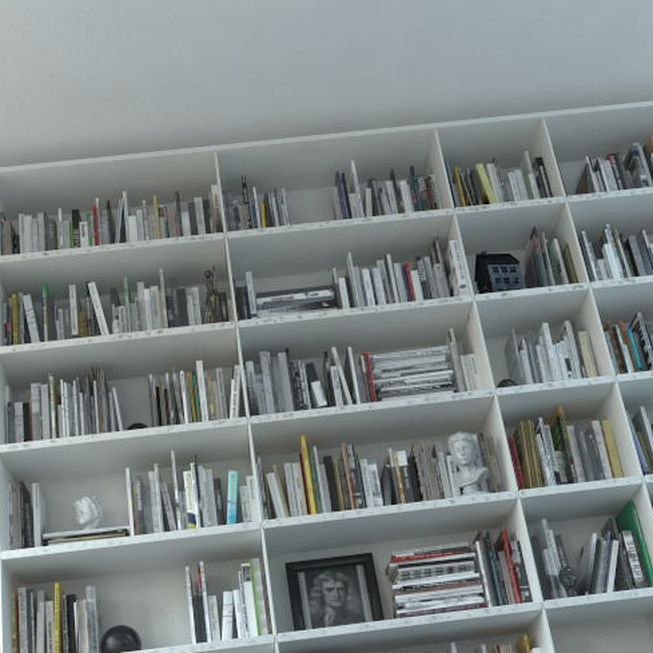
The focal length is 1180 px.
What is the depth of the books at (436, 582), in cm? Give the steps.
Opposite edges: (393, 585), (480, 582)
Physical size ≈ 29.0 cm
Apparent size = sqrt((480 - 393)^2 + (585 - 582)^2) = 87 px
Depth = focal length * physical size / apparent size = 1180 * 29.0 / 87 = 393.3 cm
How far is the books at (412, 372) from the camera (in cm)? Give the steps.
Opposite edges: (375, 373), (451, 372)
Physical size ≈ 27.5 cm
Apparent size = sqrt((451 - 375)^2 + (373 - 372)^2) = 76 px
Depth = focal length * physical size / apparent size = 1180 * 27.5 / 76 = 427.0 cm
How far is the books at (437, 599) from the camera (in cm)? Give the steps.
Opposite edges: (397, 606), (483, 596)
Physical size ≈ 28.9 cm
Apparent size = sqrt((483 - 397)^2 + (606 - 596)^2) = 87 px
Depth = focal length * physical size / apparent size = 1180 * 28.9 / 87 = 392.0 cm
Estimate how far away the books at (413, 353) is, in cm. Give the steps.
Opposite edges: (370, 357), (448, 349)
Physical size ≈ 28.4 cm
Apparent size = sqrt((448 - 370)^2 + (357 - 349)^2) = 78 px
Depth = focal length * physical size / apparent size = 1180 * 28.4 / 78 = 429.6 cm
